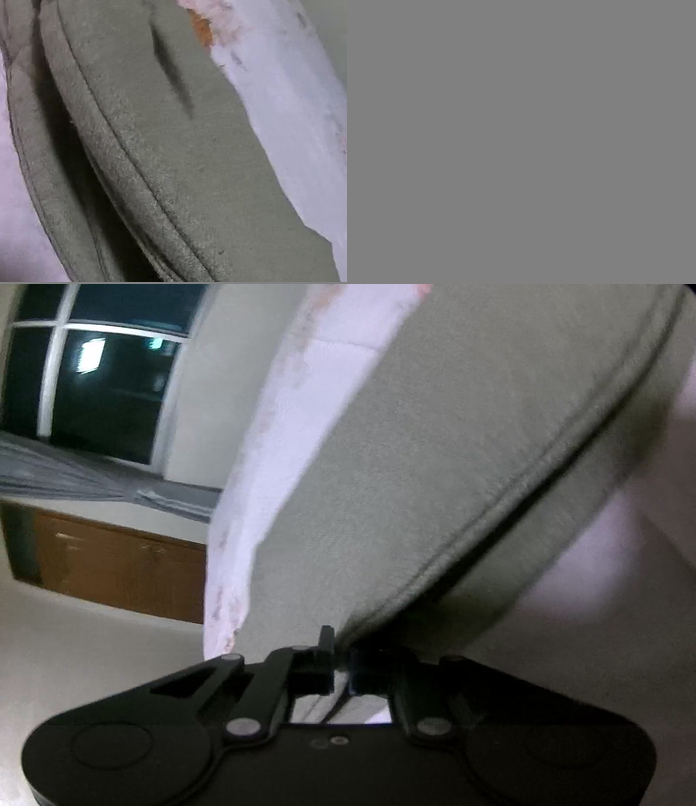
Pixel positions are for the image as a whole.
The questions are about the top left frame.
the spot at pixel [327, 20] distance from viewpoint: 151 cm
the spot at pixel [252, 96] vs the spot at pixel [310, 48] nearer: The spot at pixel [252, 96]
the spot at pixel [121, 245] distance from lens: 14 cm
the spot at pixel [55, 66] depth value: 13 cm
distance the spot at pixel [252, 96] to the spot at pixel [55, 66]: 29 cm
